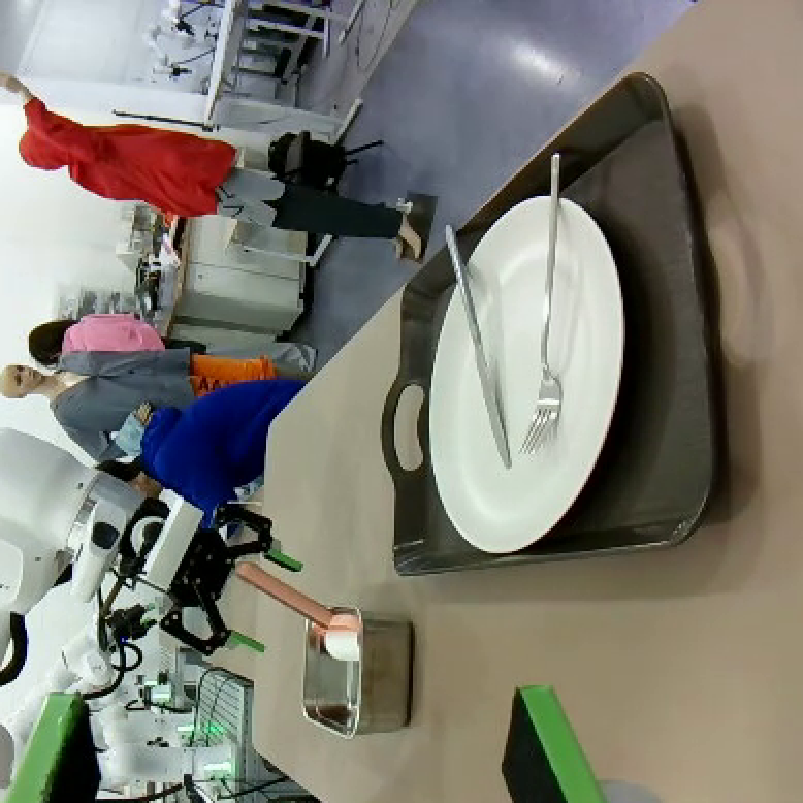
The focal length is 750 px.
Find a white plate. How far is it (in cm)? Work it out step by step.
Pixel: (500, 506)
Edges: (497, 551), (546, 253)
Span in pixels = sqrt((546 - 497)^2 + (551 - 253)^2) = 302 px
Real span ≈ 21.4 cm
Depth = focal length * real span / span in pixels = 750 * 21.4 / 302 = 53.1 cm
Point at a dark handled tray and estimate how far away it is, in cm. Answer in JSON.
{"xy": [647, 494], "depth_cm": 39.8}
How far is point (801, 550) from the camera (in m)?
0.293
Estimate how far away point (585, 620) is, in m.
0.452
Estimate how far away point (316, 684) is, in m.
0.829
